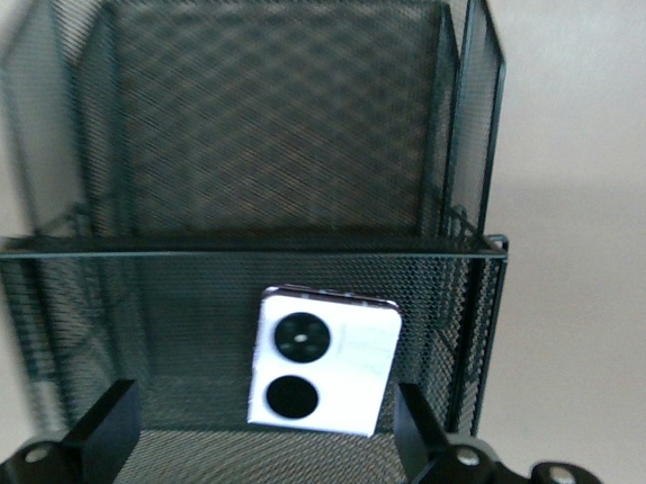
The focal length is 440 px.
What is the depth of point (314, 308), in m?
0.230
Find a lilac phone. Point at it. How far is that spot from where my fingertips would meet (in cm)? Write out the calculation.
Where the fingertips would meet: at (271, 393), depth ~ 16.4 cm
Lilac phone: at (325, 376), depth ~ 24.5 cm
Ahead = object depth - fingertip depth = 24.5 - 16.4 = 8.1 cm
Right of the fingertips ~ 2.5 cm
Down from the fingertips ~ 2.0 cm
Straight-line distance = sqrt(ahead**2 + right**2 + down**2) = sqrt(8.1**2 + 2.5**2 + 2.0**2) = 8.7 cm
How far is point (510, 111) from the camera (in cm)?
33.3
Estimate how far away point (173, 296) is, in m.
0.380
